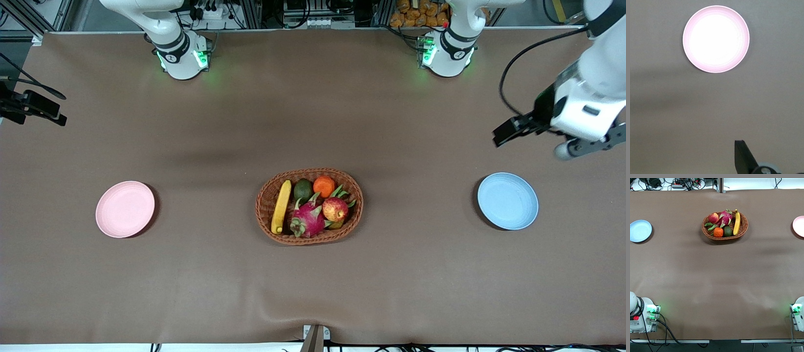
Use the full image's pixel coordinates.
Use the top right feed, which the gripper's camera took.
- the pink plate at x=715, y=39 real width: 19.7 cm
